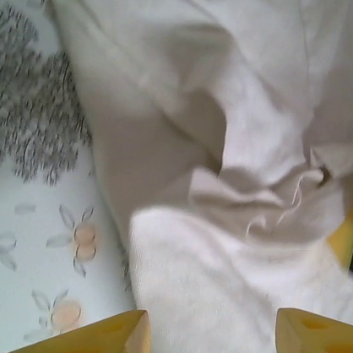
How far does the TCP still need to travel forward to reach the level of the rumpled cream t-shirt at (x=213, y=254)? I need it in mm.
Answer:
about 76 mm
